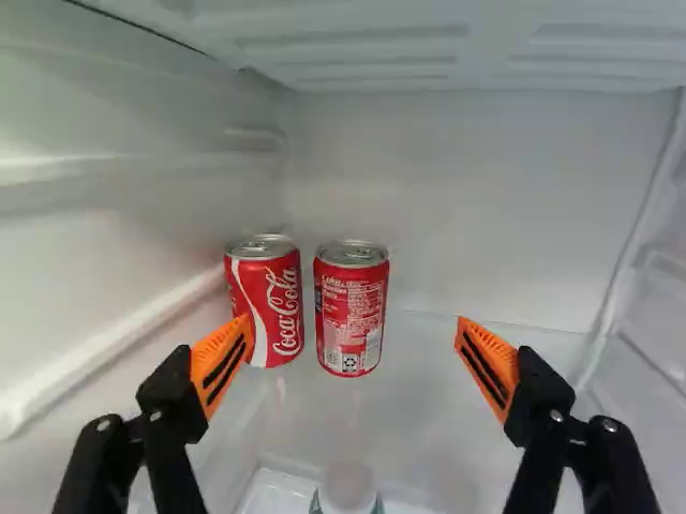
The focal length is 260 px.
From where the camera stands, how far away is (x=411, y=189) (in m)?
0.269

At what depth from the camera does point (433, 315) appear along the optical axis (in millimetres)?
314

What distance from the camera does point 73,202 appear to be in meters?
0.110

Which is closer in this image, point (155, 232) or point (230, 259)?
point (155, 232)

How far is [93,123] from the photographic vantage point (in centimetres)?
11.3

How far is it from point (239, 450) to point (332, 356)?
157 millimetres

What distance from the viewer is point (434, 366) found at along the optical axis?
1.095 feet

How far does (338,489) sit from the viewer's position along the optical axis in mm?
170

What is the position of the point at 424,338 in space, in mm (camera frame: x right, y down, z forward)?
(89, 88, 322)

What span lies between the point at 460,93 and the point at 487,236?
13.9cm

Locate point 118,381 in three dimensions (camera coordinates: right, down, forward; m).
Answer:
(-0.132, 0.063, 0.139)

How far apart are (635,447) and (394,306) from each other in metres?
0.239

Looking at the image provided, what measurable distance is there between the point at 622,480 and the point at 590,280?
25.4cm

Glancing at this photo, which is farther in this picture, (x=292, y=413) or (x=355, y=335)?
(x=292, y=413)

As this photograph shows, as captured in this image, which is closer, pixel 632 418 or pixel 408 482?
pixel 632 418

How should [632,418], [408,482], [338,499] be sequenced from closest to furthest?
[338,499]
[632,418]
[408,482]

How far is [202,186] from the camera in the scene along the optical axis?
182 millimetres

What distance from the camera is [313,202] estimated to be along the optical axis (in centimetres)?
29.5

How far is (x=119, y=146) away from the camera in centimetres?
12.6

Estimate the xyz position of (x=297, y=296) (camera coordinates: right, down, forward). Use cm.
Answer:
(-4.7, 2.2, 20.9)

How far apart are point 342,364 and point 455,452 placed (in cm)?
24.2

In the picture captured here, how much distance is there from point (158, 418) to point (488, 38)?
0.223 m

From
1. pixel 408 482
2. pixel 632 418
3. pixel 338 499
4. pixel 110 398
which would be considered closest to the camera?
pixel 110 398
